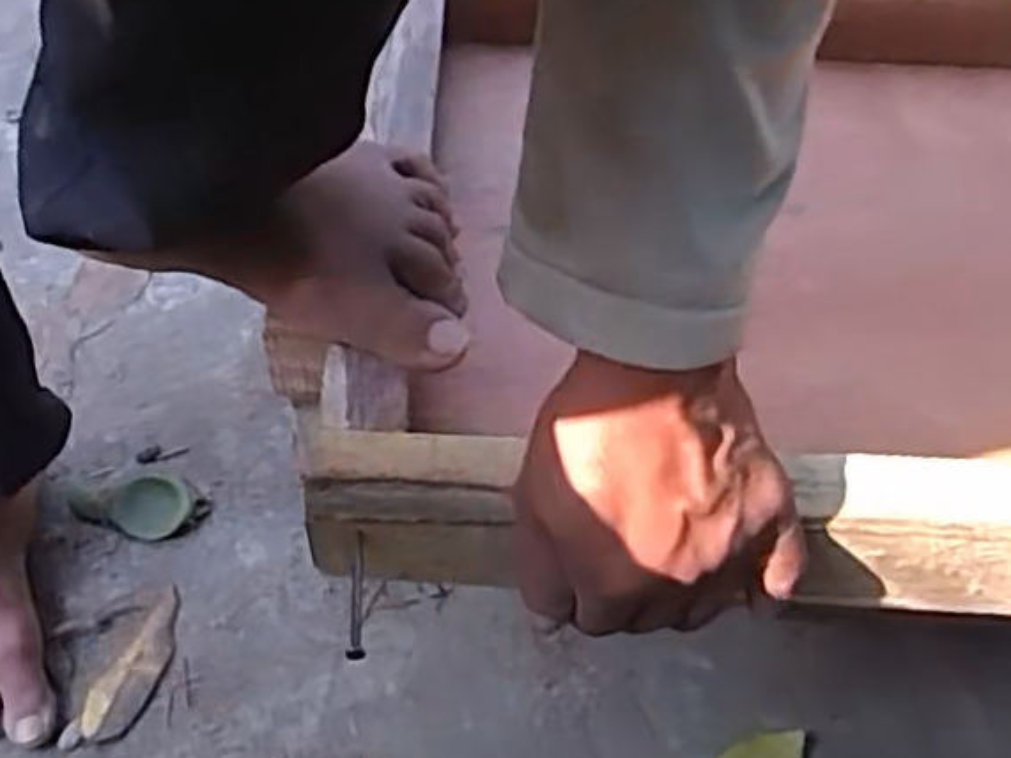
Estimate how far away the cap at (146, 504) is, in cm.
84.8
